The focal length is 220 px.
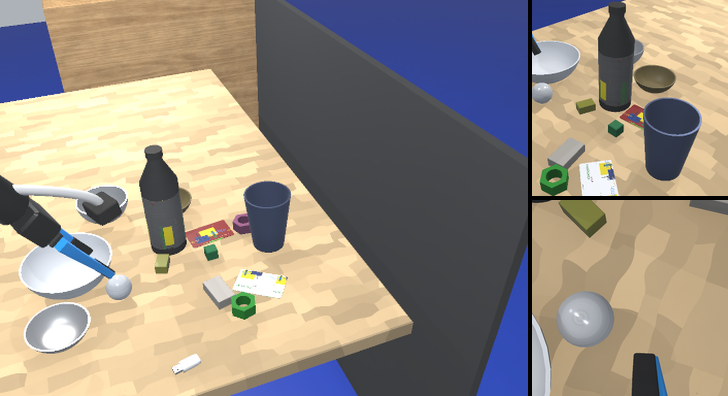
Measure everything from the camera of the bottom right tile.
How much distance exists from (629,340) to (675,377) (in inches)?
2.00

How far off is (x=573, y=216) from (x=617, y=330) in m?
0.103

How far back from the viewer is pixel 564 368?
18.6 centimetres

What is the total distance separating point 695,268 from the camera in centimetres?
19.9

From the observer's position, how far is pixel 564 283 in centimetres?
19.6

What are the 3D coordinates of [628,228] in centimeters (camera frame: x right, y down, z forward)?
(-0.1, -6.5, 20.3)

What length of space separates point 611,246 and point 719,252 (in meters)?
0.102

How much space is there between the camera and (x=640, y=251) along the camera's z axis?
20.1cm

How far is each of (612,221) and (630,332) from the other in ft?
0.339

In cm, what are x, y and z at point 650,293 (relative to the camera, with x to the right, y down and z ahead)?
(1.8, -0.4, 19.6)

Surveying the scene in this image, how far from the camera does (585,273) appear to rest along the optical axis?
0.646 ft

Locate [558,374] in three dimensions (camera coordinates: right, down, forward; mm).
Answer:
(-60, 64, 185)

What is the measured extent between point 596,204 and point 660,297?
106 mm

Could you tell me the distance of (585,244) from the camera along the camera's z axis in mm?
200

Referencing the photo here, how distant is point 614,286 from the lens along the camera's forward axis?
0.643ft

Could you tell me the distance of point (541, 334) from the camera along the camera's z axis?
0.456 feet

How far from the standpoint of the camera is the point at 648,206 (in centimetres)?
20.6
